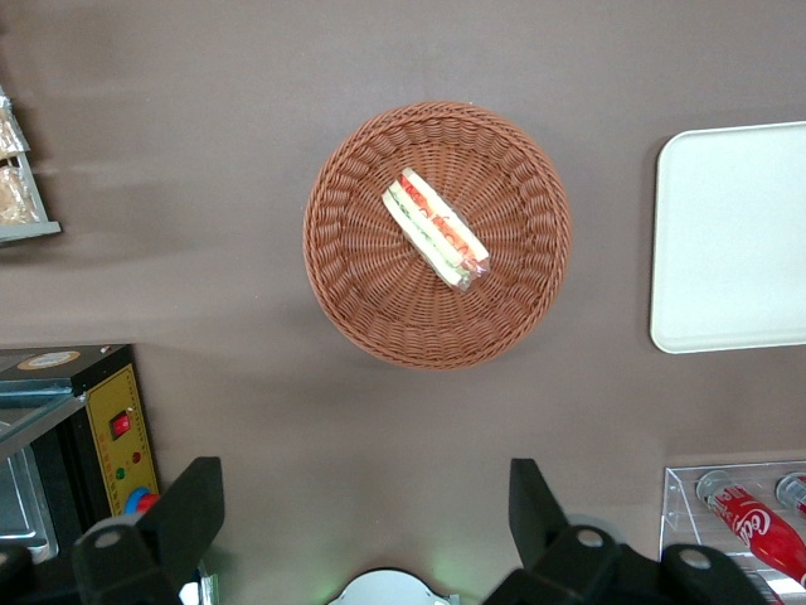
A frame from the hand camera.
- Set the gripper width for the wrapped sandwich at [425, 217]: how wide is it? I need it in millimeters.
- around 53mm
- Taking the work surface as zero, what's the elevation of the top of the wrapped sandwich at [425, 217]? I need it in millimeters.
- around 131mm
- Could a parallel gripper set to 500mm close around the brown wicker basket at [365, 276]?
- yes
